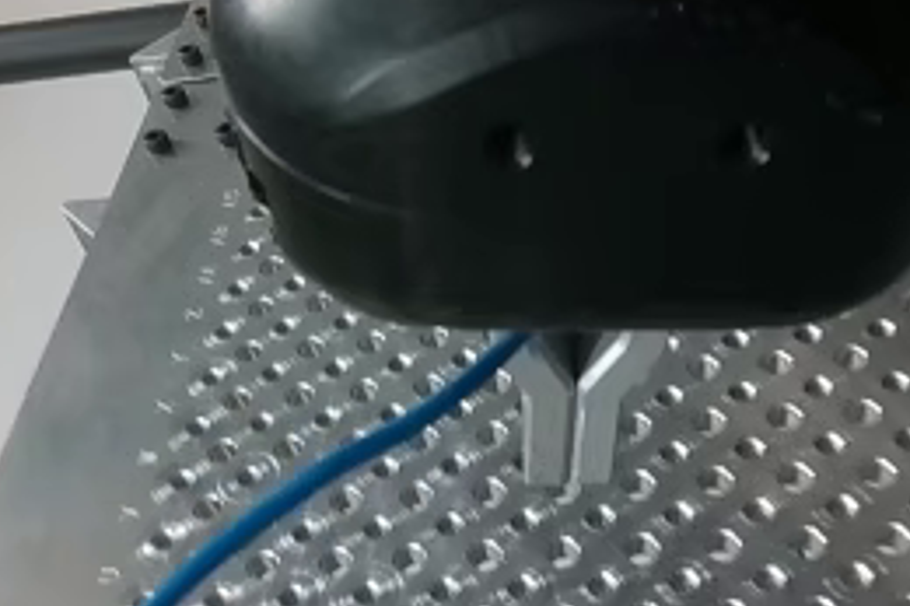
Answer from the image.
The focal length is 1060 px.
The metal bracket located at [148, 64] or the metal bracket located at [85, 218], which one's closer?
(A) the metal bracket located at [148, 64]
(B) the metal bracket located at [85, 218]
B
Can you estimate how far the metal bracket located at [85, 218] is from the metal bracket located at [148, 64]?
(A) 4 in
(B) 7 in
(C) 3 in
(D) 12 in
A
